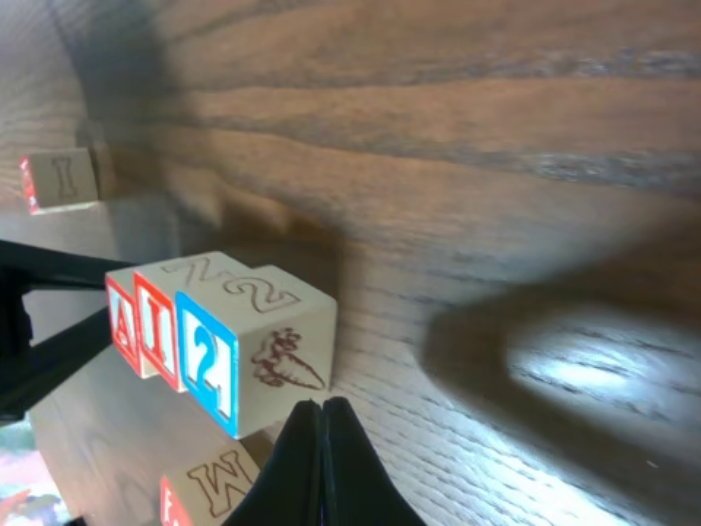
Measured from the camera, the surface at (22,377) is 15.8 cm away.
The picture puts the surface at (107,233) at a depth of 24.9 cm.
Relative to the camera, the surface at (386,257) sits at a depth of 10.5 cm.
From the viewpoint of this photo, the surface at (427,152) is 9.2 cm away.
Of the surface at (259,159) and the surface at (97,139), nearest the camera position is the surface at (259,159).
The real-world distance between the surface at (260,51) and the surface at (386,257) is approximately 6.5 cm.
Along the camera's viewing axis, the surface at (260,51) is 12.3 cm out.
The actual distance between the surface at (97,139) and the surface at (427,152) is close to 20.5 cm.
